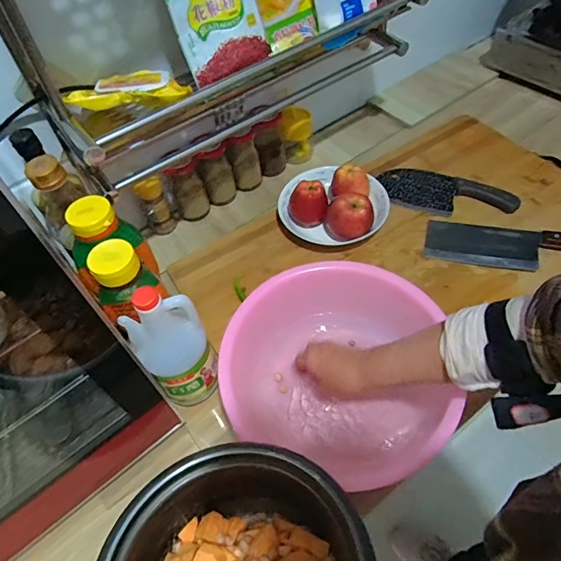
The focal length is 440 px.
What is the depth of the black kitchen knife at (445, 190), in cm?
77.3
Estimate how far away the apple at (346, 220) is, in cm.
71.9
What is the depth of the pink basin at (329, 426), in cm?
55.2
